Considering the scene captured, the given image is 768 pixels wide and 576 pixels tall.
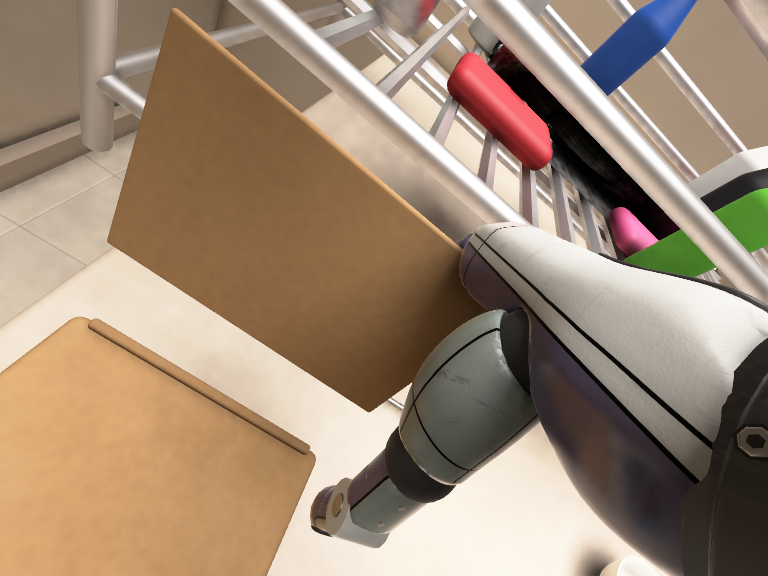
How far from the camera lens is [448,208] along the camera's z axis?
737mm

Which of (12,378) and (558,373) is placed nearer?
(558,373)

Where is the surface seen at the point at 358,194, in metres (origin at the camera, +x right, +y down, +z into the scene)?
(-0.009, -0.034, 0.125)

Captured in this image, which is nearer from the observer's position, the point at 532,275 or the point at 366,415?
the point at 532,275

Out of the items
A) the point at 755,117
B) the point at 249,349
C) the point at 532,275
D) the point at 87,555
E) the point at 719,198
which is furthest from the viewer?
the point at 755,117

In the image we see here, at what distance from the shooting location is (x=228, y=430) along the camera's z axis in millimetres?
197

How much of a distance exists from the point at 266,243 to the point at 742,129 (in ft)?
5.315

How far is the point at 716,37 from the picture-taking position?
3.262 feet

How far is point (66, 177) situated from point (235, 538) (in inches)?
51.15

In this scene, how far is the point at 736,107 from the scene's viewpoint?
1.083m

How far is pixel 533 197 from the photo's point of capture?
32.9 centimetres

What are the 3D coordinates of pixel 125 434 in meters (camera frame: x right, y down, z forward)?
(-0.128, 0.072, 0.171)

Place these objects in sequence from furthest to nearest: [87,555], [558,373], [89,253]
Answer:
[89,253] → [87,555] → [558,373]

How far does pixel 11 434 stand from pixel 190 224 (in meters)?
0.121

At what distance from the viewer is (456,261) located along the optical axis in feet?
0.434

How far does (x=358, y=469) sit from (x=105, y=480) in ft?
0.781

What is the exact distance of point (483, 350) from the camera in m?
0.080

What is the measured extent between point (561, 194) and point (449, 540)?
1.309 feet

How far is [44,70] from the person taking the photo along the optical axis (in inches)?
34.20

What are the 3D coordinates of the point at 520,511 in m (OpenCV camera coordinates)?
(0.174, 0.286, 0.444)

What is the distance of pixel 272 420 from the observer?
1.078ft

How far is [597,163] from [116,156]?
1.388m
